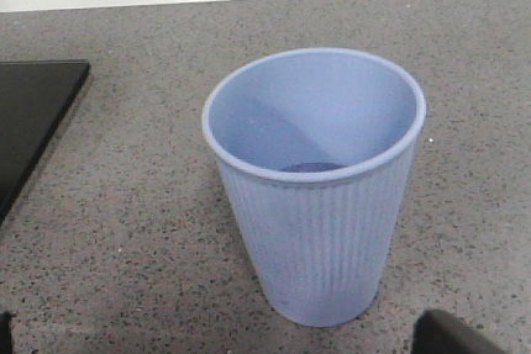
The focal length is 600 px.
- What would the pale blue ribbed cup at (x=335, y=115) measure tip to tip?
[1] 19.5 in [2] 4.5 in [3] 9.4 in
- [2] 4.5 in
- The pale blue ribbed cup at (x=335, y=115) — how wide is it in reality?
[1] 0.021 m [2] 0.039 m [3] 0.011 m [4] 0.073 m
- [4] 0.073 m
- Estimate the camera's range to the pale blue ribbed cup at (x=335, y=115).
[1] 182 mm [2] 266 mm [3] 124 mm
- [2] 266 mm
